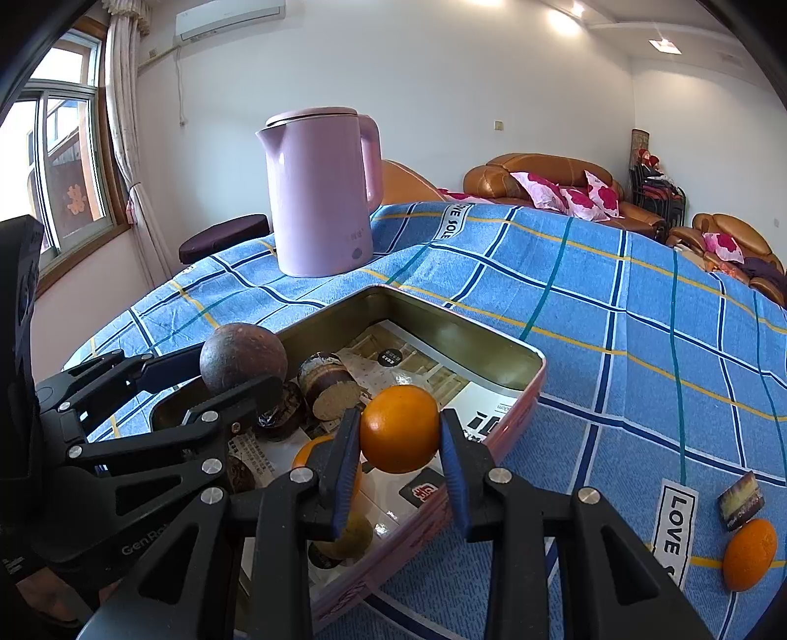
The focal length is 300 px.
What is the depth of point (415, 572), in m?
0.109
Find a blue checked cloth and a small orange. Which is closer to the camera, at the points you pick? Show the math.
Blue checked cloth: pixel (635, 427), depth ~ 15.0 cm
Small orange: pixel (400, 423), depth ~ 10.7 cm
Comparison: 10.7 < 15.0
Answer: small orange
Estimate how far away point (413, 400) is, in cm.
11.4
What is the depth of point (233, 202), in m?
1.742
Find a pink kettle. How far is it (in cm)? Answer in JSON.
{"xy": [323, 154], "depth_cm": 29.2}
